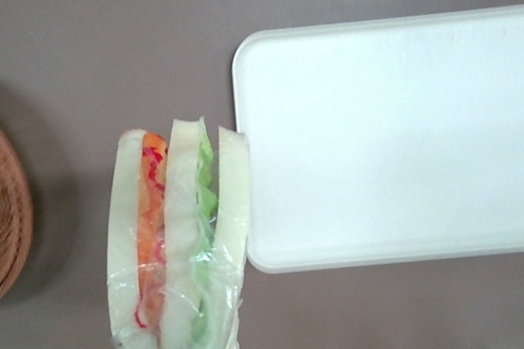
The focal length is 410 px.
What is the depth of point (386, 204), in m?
0.479
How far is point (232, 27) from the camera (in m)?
0.421
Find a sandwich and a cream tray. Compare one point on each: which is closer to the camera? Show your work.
Sandwich: pixel (179, 274), depth ~ 12.7 cm
Cream tray: pixel (394, 134), depth ~ 45.3 cm
Comparison: 12.7 < 45.3
Closer: sandwich
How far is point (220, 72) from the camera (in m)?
0.435
